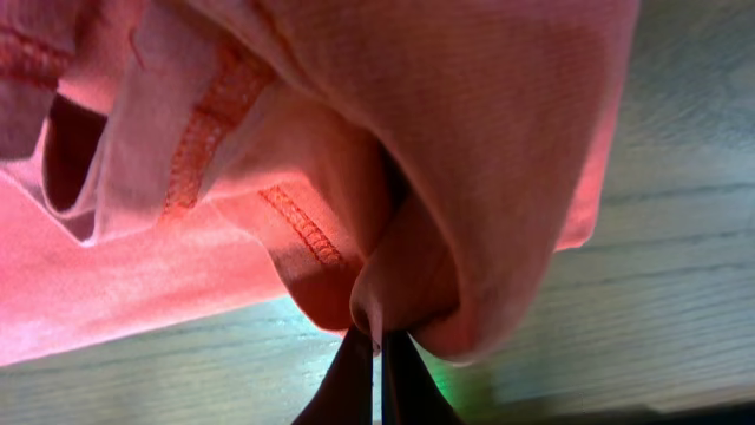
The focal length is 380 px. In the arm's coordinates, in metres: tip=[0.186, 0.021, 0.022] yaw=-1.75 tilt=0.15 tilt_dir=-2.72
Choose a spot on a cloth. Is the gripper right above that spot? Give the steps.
Cloth: at (336, 152)
Spot straight below the gripper: (369, 314)
Error right in the image ≈ -0.007 m
Error up in the image ≈ 0.043 m
Image right, in the arm's axes = (cos(yaw), sin(yaw)) = (cos(-1.75), sin(-1.75)) = (-0.178, -0.984)
Image up, in the arm's axes = (-sin(yaw), cos(yaw)) = (0.984, -0.178)
Move = error right · image right + error up · image up = -0.007 · (-0.178, -0.984) + 0.043 · (0.984, -0.178) = (0.044, -0.001) m
Goal = tip + move = (0.186, 0.021) + (0.044, -0.001) = (0.230, 0.020) m
Distance to move = √(0.044² + (-0.001)²) = 0.044 m
Lined up (within 0.02 m)? 0.044 ≥ 0.02, so no
